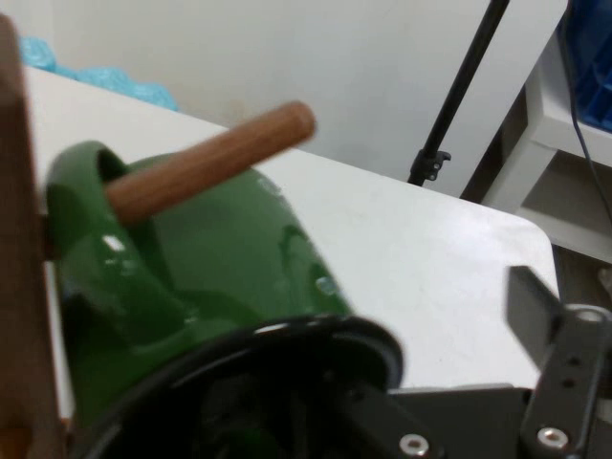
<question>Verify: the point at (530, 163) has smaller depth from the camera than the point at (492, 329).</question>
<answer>no</answer>
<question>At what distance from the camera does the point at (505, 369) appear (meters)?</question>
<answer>0.458 metres</answer>
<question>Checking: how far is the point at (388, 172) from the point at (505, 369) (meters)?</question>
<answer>0.670 metres</answer>
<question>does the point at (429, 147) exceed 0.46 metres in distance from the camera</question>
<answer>yes</answer>
